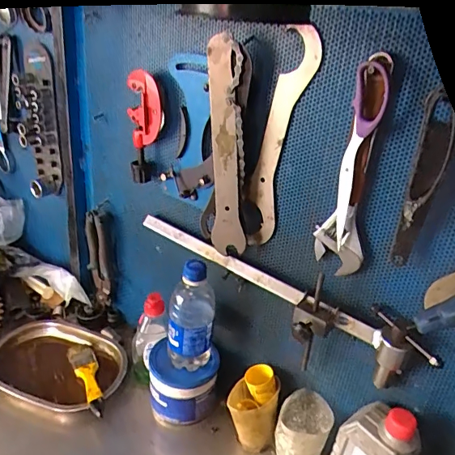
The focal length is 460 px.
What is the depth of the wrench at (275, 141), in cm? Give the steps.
Edges: (308, 23), (255, 245)
Physical size across the view ~ 26.9 cm
Apparent size = sqrt((308 - 255)**2 + (245 - 23)**2) = 228 px
Distance from the camera = focal length * physical size / apparent size = 460 * 26.9 / 228 = 54.3 cm
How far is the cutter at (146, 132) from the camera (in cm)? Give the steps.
Edges: (141, 68), (149, 180)
Physical size across the view ~ 15.7 cm
Apparent size = sqrt((149 - 141)**2 + (180 - 68)**2) = 112 px
Distance from the camera = focal length * physical size / apparent size = 460 * 15.7 / 112 = 64.5 cm
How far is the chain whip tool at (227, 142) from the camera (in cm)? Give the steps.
Edges: (223, 31), (226, 253)
Physical size across the view ~ 26.6 cm
Apparent size = sqrt((226 - 223)**2 + (253 - 31)**2) = 222 px
Distance from the camera = focal length * physical size / apparent size = 460 * 26.6 / 222 = 55.1 cm
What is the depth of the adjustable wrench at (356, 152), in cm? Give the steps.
Edges: (370, 55), (335, 275)
Physical size across the view ~ 23.4 cm
Apparent size = sqrt((370 - 335)**2 + (275 - 55)**2) = 223 px
Distance from the camera = focal length * physical size / apparent size = 460 * 23.4 / 223 = 48.3 cm
